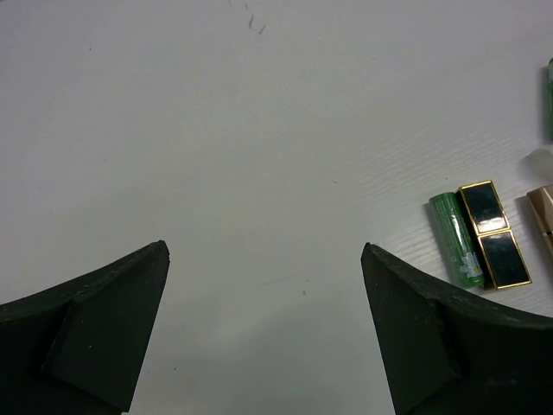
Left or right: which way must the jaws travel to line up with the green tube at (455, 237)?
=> right
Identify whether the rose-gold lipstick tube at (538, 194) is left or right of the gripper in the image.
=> right
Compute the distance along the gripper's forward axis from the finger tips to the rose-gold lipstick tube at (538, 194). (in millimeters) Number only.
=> 75
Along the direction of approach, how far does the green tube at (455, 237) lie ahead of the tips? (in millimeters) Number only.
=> 55
